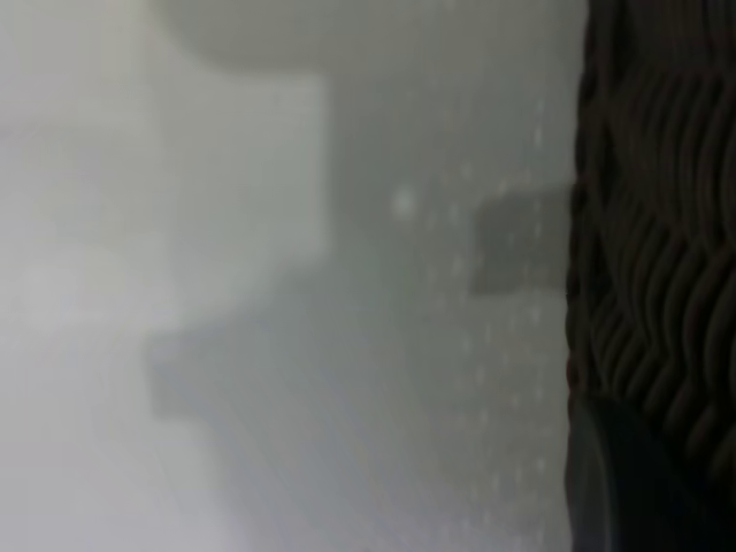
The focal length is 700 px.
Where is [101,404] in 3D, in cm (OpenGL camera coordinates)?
(-6.5, -2.9, -17.0)

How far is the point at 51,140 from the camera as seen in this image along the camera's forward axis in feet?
0.50

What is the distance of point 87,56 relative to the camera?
0.15 m

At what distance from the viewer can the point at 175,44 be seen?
148 mm

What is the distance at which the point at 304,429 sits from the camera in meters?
0.17

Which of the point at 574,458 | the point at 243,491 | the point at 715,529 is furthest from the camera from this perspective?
the point at 243,491

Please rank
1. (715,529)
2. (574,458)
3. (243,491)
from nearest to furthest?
1. (715,529)
2. (574,458)
3. (243,491)

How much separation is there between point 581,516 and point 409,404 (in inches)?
2.48

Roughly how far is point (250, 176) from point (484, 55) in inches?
2.27

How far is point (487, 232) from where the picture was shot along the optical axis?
16.6cm

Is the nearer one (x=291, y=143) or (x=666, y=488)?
(x=666, y=488)

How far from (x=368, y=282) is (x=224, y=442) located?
0.05 metres

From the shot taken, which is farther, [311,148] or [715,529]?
[311,148]

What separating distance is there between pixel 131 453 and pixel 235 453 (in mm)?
25

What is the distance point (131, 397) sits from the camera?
6.69 inches

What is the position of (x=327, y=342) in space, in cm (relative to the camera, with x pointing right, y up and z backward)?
(-1.2, -1.4, -16.9)

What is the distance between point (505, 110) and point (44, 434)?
0.13 meters

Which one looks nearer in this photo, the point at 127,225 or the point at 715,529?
the point at 715,529

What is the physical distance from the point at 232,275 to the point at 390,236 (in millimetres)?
38

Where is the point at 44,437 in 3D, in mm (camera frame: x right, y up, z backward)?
(-80, -37, -171)

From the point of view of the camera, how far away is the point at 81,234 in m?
0.16

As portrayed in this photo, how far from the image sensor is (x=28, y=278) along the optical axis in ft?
0.53

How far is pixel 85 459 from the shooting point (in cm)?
17.3
